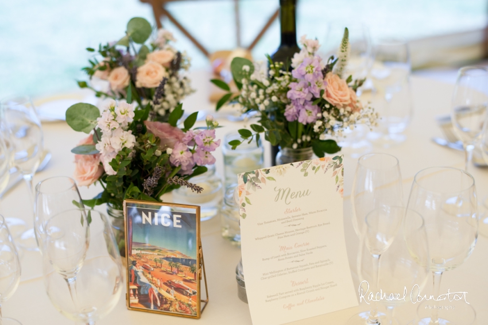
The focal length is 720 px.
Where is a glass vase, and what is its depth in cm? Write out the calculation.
Pixel: (117, 227)
Endpoints: (109, 203), (124, 256)
Size in the image = sqrt((124 - 109)**2 + (256 - 203)**2) = 55 px
Real size ~ 8.4 cm
Distance = focal length * real size / size in the image = 720 * 8.4 / 55 = 110.0 cm
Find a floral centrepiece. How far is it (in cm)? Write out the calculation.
Pixel: (299, 99)
Endpoints: (222, 97), (374, 109)
Size in the image = sqrt((374 - 222)**2 + (109 - 97)**2) = 152 px
Real size ~ 23.9 cm
Distance = focal length * real size / size in the image = 720 * 23.9 / 152 = 113.2 cm
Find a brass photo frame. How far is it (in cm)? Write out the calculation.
Pixel: (163, 257)
Endpoints: (154, 202), (174, 314)
Size in the image = sqrt((174 - 154)**2 + (314 - 202)**2) = 114 px
Real size ~ 16.1 cm
Distance = focal length * real size / size in the image = 720 * 16.1 / 114 = 101.7 cm
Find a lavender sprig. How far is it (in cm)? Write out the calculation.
Pixel: (185, 184)
Endpoints: (167, 178), (202, 190)
Size in the image = sqrt((202 - 167)**2 + (190 - 178)**2) = 37 px
Real size ~ 5.1 cm
Distance = focal length * real size / size in the image = 720 * 5.1 / 37 = 99.2 cm
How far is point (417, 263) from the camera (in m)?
0.919
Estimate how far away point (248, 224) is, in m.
0.985
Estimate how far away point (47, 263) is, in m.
0.918
